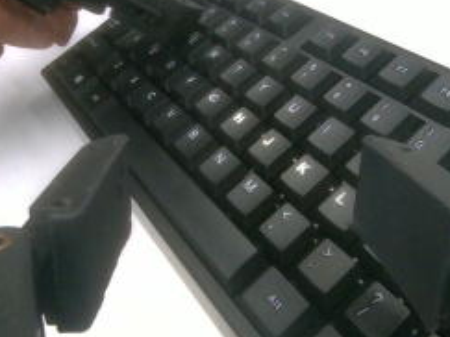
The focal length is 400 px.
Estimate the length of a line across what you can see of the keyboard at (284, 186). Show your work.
Physical size ≈ 12.7 cm
Endpoints: (182, 263), (444, 67)
Size in pixels = √((444 − 182)² + (263 − 67)²) = 327 px
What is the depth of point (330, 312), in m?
0.12
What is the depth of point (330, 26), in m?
0.19
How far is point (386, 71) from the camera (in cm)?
16.3
